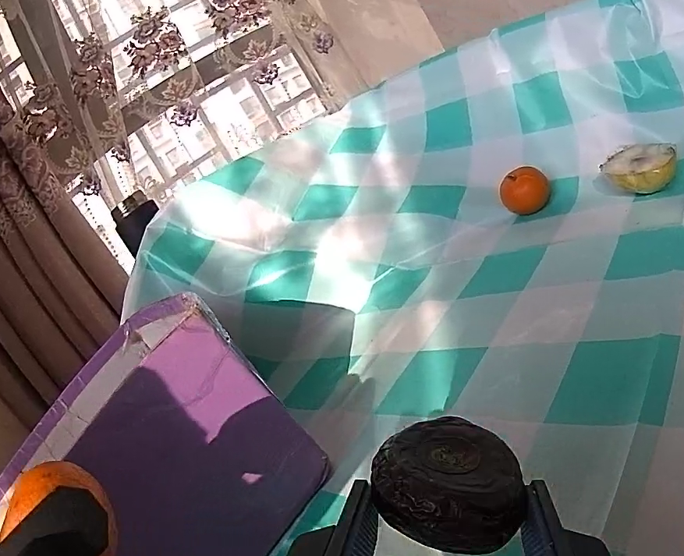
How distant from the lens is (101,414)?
0.615 feet

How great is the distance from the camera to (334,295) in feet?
1.476

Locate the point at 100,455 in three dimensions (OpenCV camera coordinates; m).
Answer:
(-0.111, 0.070, 0.183)

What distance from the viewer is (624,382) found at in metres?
0.182

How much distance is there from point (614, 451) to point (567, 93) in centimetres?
36.3

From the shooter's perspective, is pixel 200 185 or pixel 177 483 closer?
pixel 177 483

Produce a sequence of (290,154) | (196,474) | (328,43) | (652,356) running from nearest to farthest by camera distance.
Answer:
(652,356)
(196,474)
(290,154)
(328,43)

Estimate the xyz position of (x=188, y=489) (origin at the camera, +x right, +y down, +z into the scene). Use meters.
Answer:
(-0.078, 0.095, 0.206)

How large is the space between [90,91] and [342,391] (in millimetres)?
1032

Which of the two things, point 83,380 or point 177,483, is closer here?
point 177,483

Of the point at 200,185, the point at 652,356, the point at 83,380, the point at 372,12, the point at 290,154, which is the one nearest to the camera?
the point at 652,356

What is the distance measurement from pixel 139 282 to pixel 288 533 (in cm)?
30.9

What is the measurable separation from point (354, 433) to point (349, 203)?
0.278 meters

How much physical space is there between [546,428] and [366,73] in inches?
45.15

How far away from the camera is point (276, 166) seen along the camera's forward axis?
52.7 cm

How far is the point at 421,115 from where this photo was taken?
0.535 m

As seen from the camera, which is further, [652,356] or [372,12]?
[372,12]

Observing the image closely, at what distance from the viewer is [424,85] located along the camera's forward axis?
1.728ft

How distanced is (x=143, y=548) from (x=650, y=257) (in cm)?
32.3

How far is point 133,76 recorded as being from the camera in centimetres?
109.2

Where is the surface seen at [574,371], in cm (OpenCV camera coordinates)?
(11.2, 4.3, 20.9)

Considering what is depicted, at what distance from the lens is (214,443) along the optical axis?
0.716 ft

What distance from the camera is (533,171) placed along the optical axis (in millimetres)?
397
